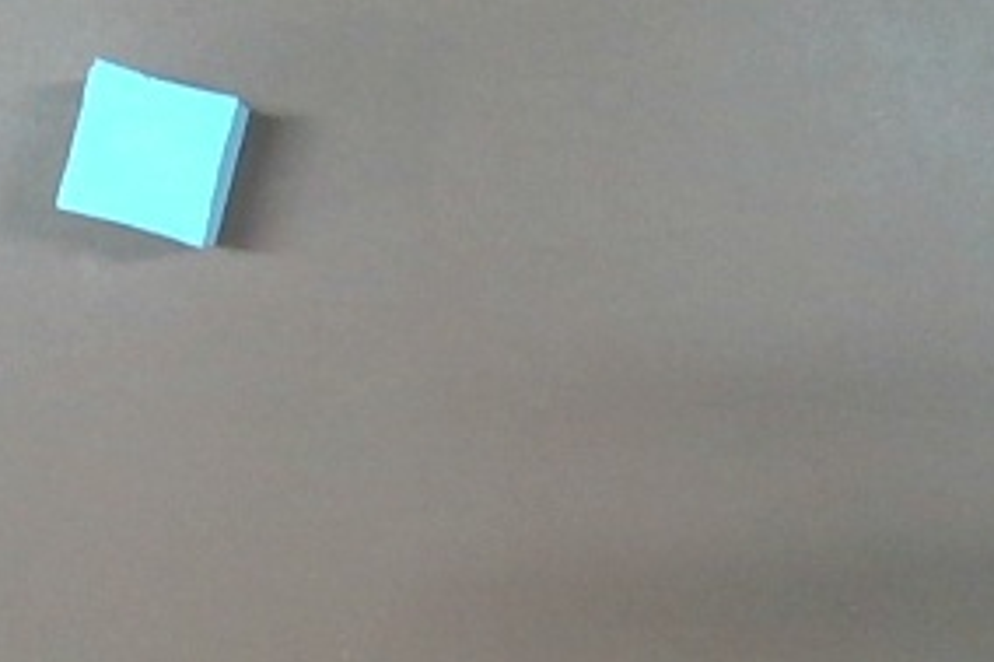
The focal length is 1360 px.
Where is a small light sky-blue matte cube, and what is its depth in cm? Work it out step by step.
Location: (155, 141)
Edges: (76, 133), (231, 175)
Size in pixels = sqrt((231 - 76)^2 + (175 - 133)^2) = 161 px
Actual size ≈ 6.3 cm
Depth = focal length * actual size / size in pixels = 1360 * 6.3 / 161 = 53.2 cm
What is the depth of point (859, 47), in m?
0.57
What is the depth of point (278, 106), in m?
0.58
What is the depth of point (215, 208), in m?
0.55
